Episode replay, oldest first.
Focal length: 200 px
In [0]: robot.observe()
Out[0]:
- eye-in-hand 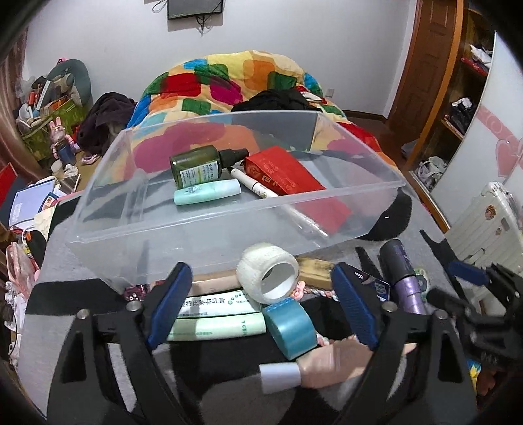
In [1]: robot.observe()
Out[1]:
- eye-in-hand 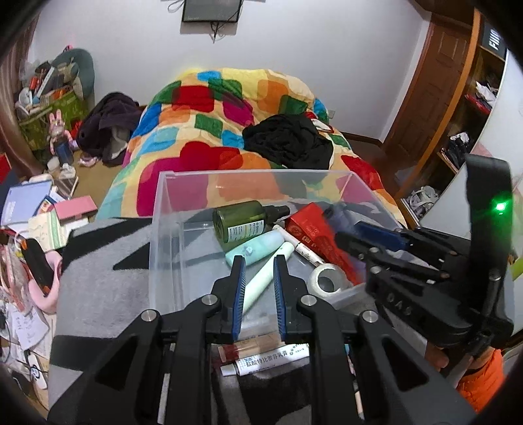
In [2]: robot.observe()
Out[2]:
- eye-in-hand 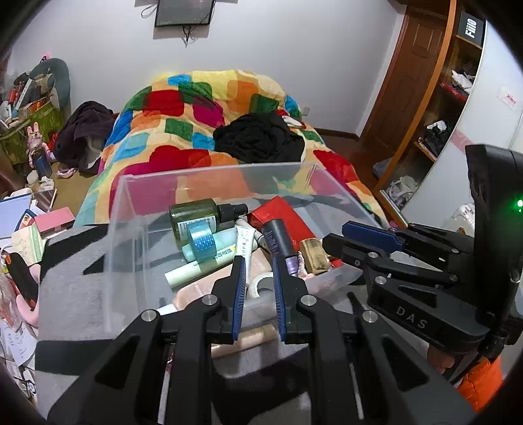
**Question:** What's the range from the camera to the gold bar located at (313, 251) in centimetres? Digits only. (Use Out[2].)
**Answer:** 20.7

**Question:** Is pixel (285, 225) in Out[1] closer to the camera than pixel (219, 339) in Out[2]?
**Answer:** nope

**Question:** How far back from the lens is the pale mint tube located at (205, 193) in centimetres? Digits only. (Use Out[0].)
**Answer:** 19.8

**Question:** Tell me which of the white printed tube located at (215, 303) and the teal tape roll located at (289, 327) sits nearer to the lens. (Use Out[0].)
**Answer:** teal tape roll

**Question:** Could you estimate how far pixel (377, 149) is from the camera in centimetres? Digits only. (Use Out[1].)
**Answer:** 207.7

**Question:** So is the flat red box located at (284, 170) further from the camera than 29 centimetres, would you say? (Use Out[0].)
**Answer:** nope

